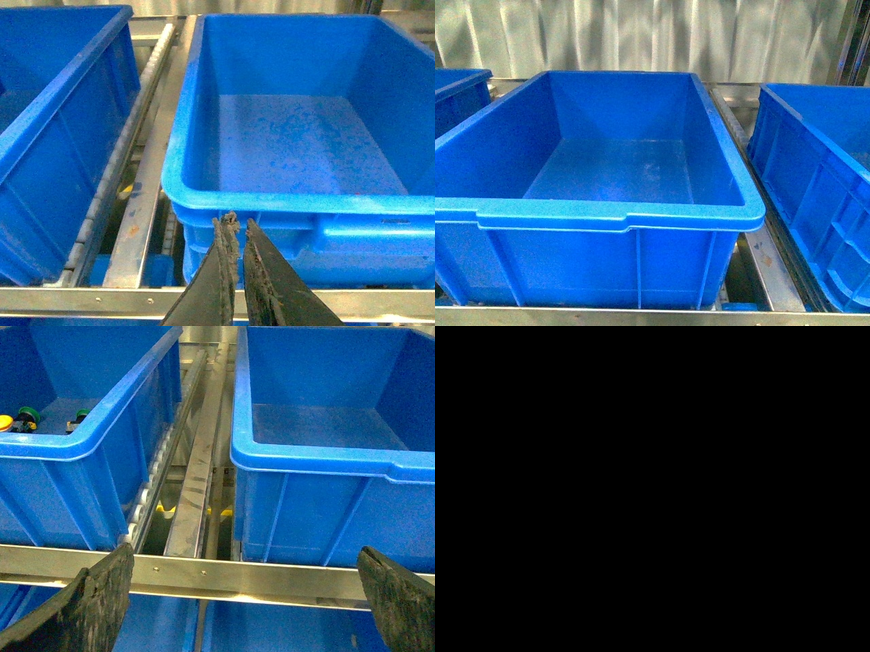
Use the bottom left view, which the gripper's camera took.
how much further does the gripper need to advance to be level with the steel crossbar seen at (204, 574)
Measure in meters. 0.135 m
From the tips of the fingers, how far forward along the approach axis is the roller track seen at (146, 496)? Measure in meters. 0.258 m
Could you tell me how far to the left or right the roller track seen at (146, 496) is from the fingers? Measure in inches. left by 4.4 in
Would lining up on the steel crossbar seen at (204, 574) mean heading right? no
